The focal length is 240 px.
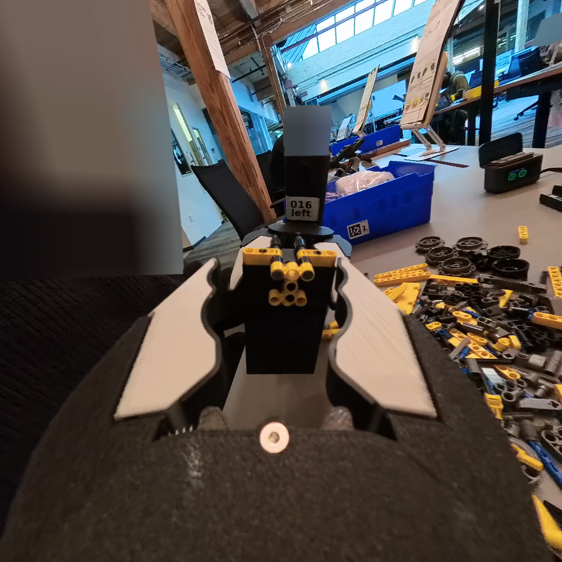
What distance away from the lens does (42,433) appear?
17.6 cm

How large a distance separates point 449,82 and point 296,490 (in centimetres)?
515.2

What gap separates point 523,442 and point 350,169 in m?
1.044

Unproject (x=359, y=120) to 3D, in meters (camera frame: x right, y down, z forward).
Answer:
(0.678, -1.385, 2.122)

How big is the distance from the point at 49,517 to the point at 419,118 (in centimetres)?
139.7

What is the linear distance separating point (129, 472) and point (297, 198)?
26.7 cm

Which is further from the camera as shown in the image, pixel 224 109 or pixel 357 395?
pixel 224 109

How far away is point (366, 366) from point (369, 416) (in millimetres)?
13

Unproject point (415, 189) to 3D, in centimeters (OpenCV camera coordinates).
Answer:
(24.2, -16.3, 43.9)

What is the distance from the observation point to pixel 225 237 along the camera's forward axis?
4.478m

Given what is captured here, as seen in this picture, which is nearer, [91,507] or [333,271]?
[91,507]

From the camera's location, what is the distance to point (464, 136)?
3.988m

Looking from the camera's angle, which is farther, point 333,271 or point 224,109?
point 224,109

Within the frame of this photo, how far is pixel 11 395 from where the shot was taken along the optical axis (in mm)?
159

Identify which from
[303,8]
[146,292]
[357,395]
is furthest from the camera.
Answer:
[303,8]

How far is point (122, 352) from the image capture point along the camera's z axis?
0.076m

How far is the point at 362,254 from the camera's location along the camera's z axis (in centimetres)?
45.6

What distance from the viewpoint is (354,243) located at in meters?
0.500

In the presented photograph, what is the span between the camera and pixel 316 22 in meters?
4.659

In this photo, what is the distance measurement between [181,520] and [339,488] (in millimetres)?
28

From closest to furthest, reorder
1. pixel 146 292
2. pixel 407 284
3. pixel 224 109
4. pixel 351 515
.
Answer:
pixel 351 515 → pixel 146 292 → pixel 407 284 → pixel 224 109

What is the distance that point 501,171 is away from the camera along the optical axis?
46.0cm

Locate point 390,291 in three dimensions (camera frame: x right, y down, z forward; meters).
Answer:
(0.144, 0.013, 0.319)
